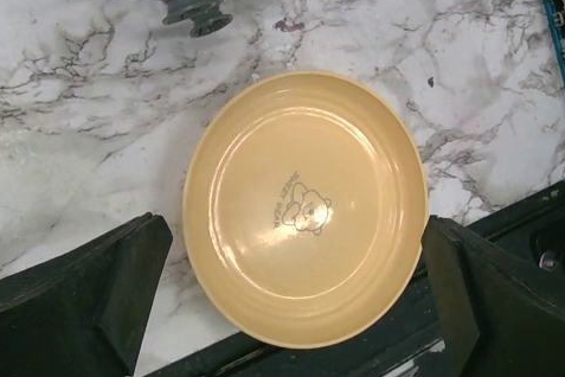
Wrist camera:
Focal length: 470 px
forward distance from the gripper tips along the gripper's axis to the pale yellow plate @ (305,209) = 12.5cm
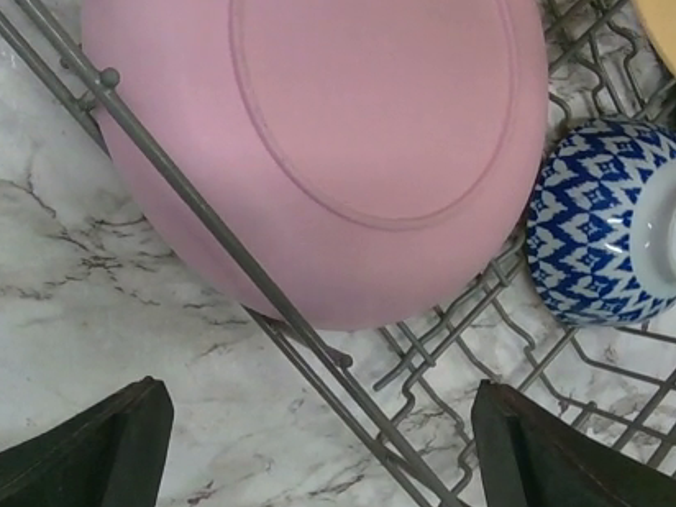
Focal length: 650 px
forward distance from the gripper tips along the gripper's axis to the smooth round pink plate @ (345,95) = 11.6cm
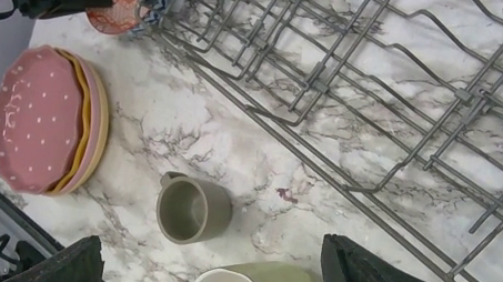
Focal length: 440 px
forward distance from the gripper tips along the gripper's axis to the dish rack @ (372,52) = 25.7cm
